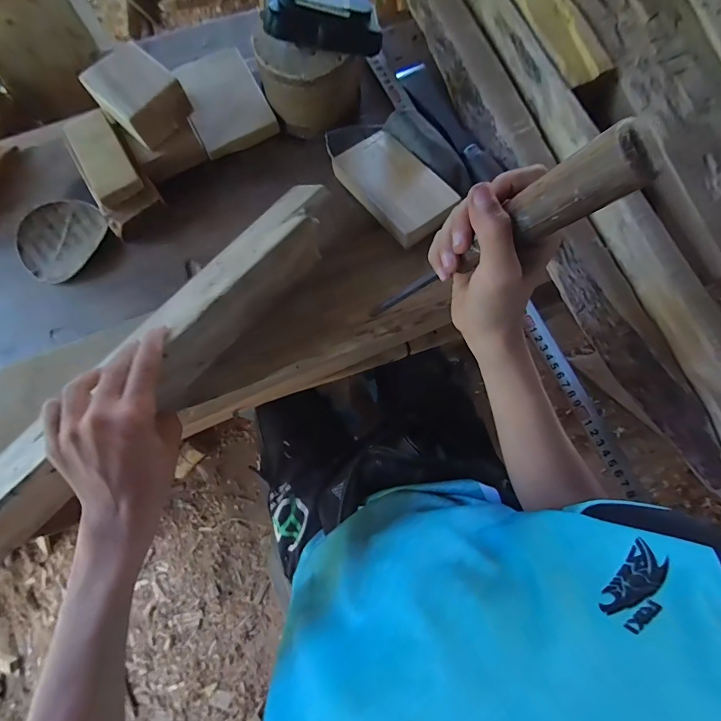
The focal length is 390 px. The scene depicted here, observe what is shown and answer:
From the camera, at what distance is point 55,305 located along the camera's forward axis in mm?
395

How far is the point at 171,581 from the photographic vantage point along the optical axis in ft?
3.473

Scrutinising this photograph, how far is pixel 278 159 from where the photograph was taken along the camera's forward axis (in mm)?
436

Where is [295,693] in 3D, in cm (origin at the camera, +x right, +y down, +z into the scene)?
(-4.2, 21.5, 25.2)

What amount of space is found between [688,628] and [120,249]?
51.1cm

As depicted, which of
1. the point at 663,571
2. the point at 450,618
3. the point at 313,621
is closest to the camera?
the point at 663,571

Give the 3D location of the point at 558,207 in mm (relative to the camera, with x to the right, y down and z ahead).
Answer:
(97, -75, 191)

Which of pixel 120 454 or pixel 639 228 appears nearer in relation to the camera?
pixel 120 454

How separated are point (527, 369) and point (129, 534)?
28.9 cm

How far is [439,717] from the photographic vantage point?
7.10 inches

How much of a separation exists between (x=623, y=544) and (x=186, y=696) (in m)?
1.243

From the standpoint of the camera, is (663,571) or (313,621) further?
(313,621)

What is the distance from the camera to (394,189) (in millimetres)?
384

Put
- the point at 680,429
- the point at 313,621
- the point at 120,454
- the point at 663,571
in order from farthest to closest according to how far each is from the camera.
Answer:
the point at 680,429 > the point at 313,621 > the point at 120,454 > the point at 663,571

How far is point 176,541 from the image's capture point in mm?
1072

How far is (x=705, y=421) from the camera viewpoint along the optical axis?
0.338 m

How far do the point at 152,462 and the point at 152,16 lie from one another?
2379mm

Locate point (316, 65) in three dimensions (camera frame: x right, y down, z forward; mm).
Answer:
(-42, -280, 371)

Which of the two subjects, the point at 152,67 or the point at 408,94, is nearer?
the point at 152,67

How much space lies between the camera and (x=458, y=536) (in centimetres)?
30.0

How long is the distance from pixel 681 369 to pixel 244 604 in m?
1.096

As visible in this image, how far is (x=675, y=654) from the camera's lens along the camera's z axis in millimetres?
160

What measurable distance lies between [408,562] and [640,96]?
0.498 m
